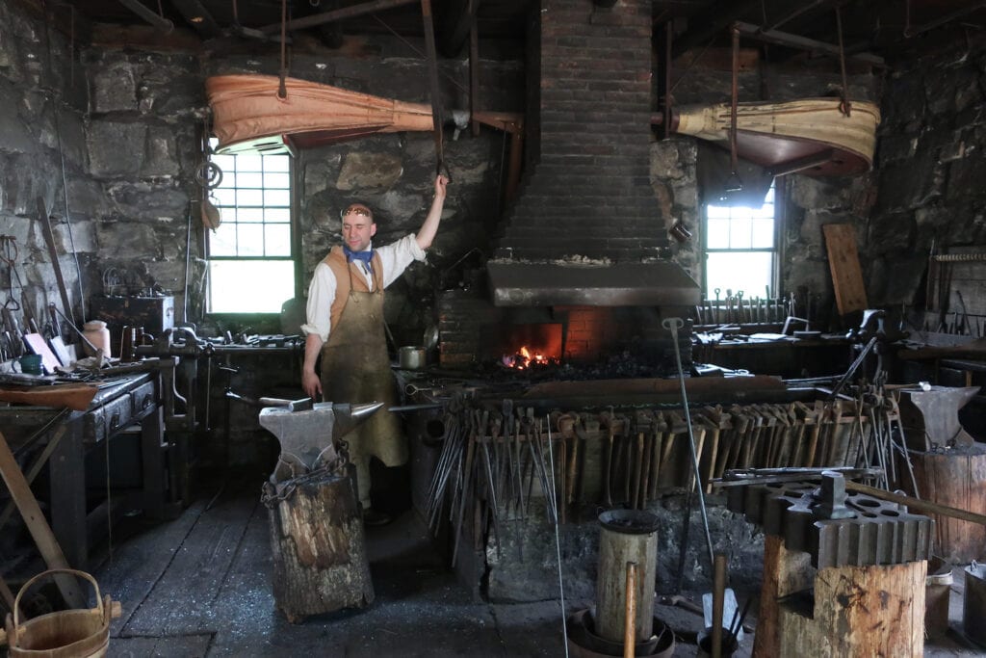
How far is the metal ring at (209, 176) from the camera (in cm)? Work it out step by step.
Edges: (198, 166), (220, 184)
True span across the view: about 21.3 cm
Span in pixels = sqrt((220 - 198)^2 + (184 - 166)^2) = 28 px
Focal length: about 770 px
Depth = focal length * true span / span in pixels = 770 * 21.3 / 28 = 585.8 cm
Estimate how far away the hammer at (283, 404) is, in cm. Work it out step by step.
Edges: (259, 402), (313, 403)
True span across the view: about 25.7 cm
Span in pixels = sqrt((313 - 259)^2 + (403 - 402)^2) = 54 px
Depth = focal length * true span / span in pixels = 770 * 25.7 / 54 = 366.5 cm
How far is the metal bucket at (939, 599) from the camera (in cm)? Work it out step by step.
Edges: (941, 558), (932, 641)
True span across the view: about 38.1 cm
Span in pixels = sqrt((941 - 932)^2 + (641 - 558)^2) = 83 px
Depth = focal length * true span / span in pixels = 770 * 38.1 / 83 = 353.5 cm
